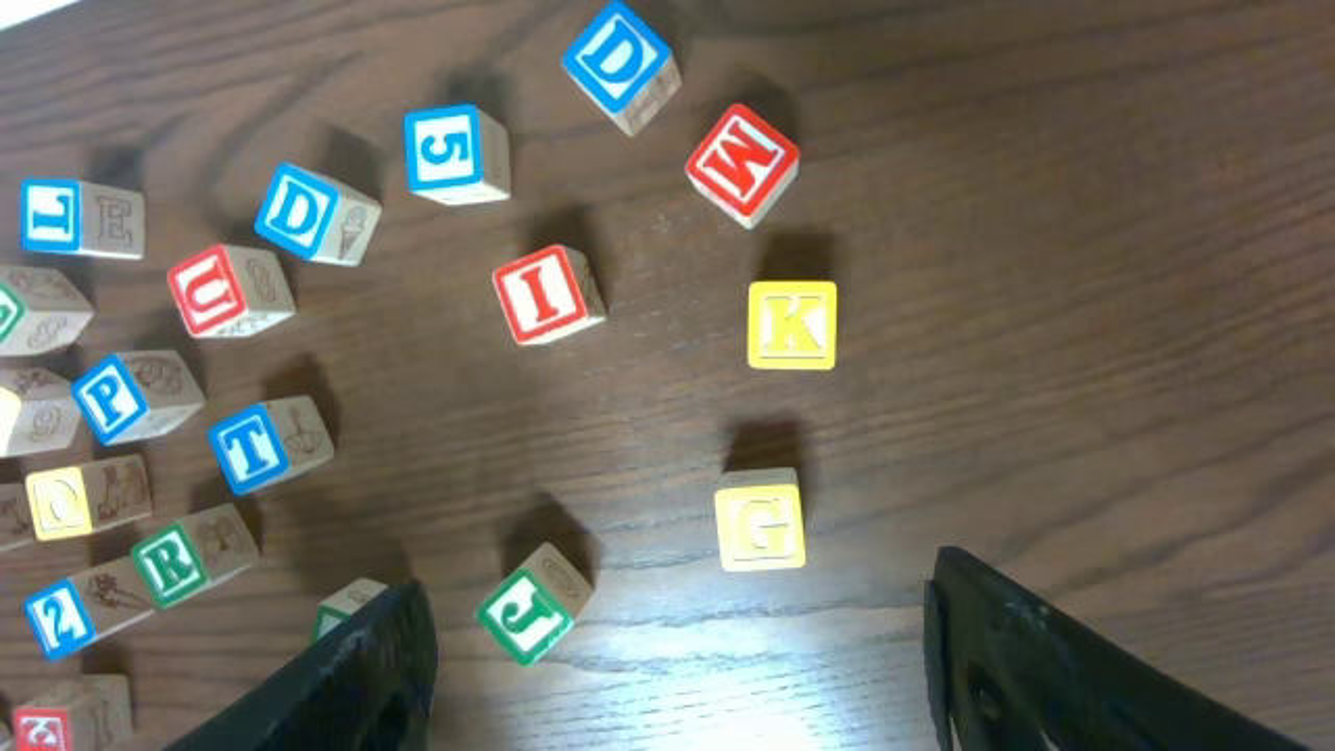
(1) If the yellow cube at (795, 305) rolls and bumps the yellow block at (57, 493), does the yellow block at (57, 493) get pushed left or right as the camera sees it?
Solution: left
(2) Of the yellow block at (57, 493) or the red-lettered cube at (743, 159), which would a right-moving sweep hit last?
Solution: the red-lettered cube
